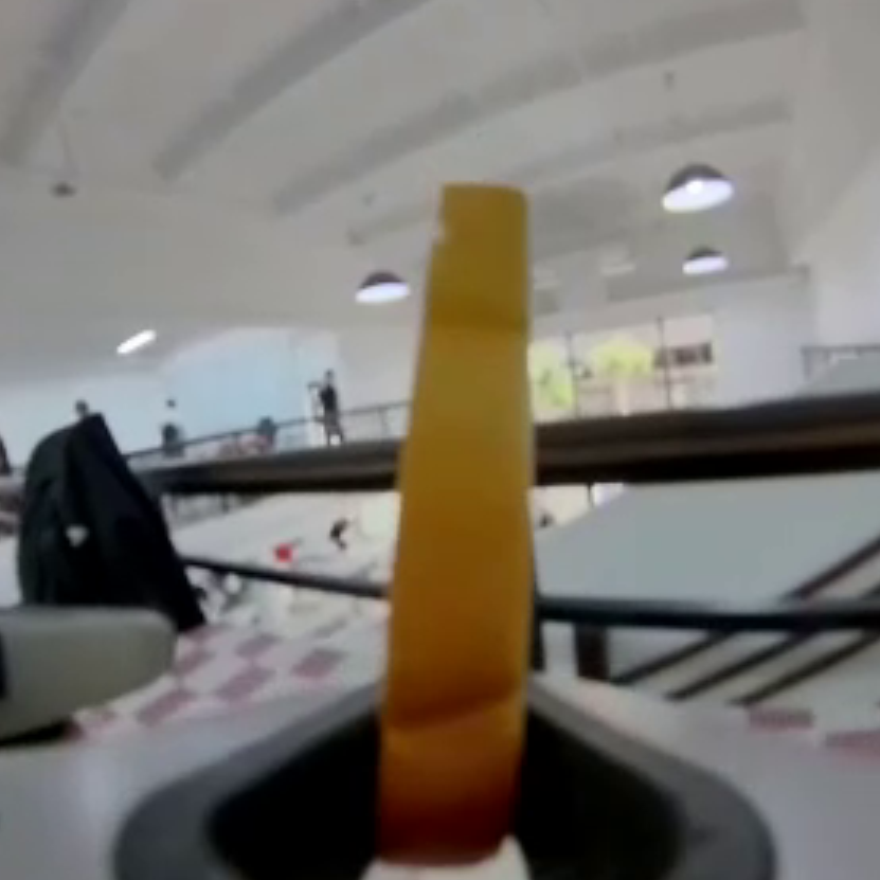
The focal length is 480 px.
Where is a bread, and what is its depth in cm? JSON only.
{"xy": [455, 490], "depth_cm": 8.4}
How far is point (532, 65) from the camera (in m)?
3.04
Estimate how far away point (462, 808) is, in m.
0.07
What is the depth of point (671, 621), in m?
0.52
